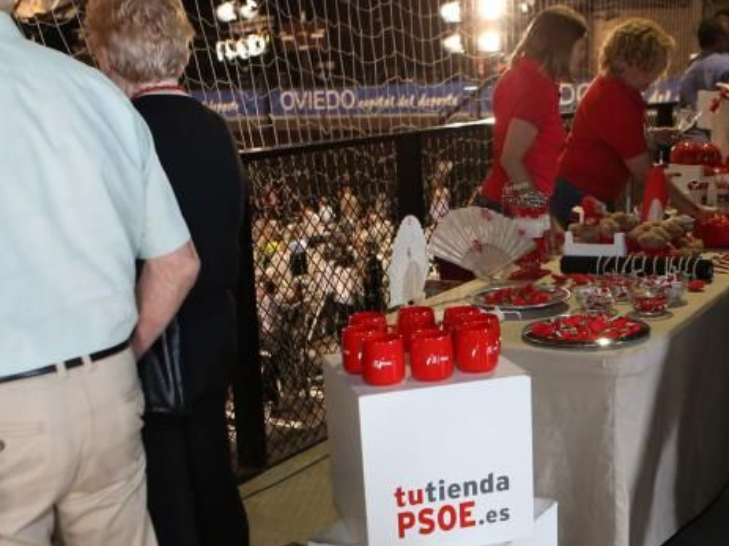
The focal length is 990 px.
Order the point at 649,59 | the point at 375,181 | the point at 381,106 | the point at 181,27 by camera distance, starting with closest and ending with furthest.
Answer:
1. the point at 181,27
2. the point at 649,59
3. the point at 375,181
4. the point at 381,106

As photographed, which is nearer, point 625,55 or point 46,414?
point 46,414

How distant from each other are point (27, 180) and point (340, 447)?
84cm

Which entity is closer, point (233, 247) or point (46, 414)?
point (46, 414)

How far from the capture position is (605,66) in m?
3.39

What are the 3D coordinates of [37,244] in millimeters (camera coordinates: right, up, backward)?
(-424, 34, -1349)

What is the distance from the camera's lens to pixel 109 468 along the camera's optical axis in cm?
147

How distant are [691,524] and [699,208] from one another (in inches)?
48.4

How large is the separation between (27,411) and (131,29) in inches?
31.3

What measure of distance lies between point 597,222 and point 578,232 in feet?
0.35

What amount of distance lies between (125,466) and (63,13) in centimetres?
503

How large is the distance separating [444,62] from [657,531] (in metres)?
6.67

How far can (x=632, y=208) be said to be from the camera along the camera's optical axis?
14.3ft

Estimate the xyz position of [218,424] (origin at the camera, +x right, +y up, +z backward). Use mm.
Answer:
(-304, -319, -2094)

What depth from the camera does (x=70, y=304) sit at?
1386 mm

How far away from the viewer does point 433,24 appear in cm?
901

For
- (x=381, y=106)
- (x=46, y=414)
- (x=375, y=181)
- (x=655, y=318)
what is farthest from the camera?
(x=381, y=106)

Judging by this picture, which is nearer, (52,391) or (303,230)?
(52,391)

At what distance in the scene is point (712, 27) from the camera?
19.9 feet

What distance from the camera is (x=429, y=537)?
1.80 m

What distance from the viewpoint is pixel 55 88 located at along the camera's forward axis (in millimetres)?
1369

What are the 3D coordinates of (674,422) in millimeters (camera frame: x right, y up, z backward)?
(746, -359, -2310)

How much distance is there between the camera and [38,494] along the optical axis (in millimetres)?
1392
